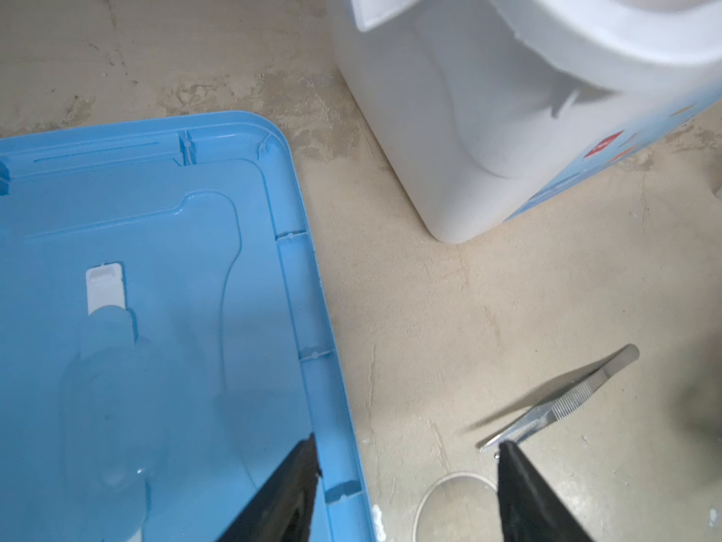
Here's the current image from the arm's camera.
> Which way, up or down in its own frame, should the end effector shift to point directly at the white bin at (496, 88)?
up
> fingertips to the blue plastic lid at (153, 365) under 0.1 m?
no
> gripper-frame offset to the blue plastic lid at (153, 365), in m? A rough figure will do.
left by 0.14 m, down by 0.04 m, forward by 0.08 m
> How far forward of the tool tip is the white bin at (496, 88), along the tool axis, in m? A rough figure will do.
0.06 m
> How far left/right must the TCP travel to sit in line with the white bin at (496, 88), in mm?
right by 30 mm
